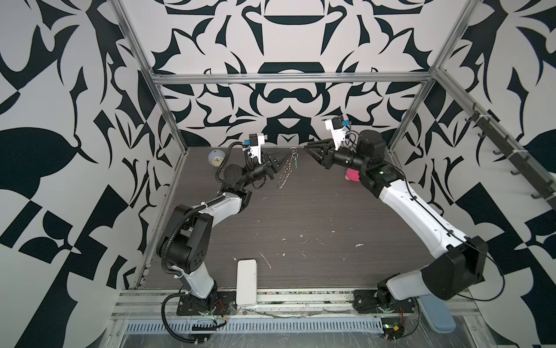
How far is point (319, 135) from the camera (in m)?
1.233
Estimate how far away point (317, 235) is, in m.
0.916
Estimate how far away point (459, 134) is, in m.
0.826
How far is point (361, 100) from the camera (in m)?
1.068
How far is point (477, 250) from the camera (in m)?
0.417
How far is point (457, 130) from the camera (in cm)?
83.2
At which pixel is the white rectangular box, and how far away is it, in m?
(246, 268), 0.782 m
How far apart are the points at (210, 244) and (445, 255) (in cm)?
48.6
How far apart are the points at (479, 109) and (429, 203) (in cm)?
43.0
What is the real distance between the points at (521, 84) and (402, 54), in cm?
40.8
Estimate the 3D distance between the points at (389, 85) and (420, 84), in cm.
13.5
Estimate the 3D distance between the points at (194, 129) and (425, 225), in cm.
111.5
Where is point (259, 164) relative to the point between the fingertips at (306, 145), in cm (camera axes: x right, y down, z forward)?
-15.0, 6.1, -0.4
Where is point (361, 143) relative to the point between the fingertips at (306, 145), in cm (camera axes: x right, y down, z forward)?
12.8, 0.8, -13.5
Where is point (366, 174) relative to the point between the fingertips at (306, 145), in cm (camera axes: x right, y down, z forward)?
14.2, 9.1, -13.0
